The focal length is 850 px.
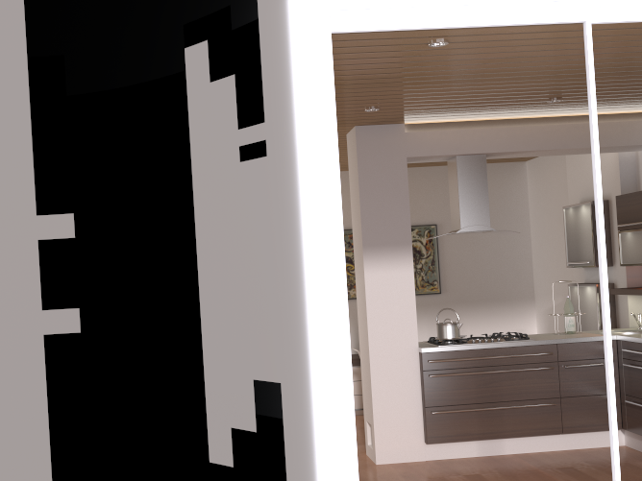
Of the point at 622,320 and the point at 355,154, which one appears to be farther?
the point at 622,320

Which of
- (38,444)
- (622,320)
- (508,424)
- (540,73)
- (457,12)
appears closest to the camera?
(38,444)

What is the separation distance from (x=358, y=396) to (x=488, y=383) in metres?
2.59

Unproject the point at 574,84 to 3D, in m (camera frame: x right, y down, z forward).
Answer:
(1.69, -1.04, 5.90)

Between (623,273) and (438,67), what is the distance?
11.6ft

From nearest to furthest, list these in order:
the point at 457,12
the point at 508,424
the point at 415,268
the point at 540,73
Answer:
1. the point at 457,12
2. the point at 540,73
3. the point at 508,424
4. the point at 415,268

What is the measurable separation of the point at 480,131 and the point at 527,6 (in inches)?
140

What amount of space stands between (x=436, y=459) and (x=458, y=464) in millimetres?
224

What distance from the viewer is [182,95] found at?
324cm

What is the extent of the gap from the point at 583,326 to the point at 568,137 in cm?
199

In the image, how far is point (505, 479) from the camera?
612 centimetres

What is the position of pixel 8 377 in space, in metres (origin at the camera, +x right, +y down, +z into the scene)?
(-1.17, 0.51, 3.10)

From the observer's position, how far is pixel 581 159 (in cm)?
840

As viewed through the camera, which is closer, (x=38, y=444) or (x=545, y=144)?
(x=38, y=444)

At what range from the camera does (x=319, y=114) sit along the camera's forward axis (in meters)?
3.34

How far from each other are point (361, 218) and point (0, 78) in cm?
402

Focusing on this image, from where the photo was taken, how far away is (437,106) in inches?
247

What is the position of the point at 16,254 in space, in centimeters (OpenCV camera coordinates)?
(-114, 5, 313)

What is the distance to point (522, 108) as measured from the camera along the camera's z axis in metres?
6.62

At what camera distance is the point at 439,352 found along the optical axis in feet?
22.3

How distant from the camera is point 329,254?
10.9 ft

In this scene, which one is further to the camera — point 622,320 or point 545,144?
point 622,320

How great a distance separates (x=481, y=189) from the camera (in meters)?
7.07
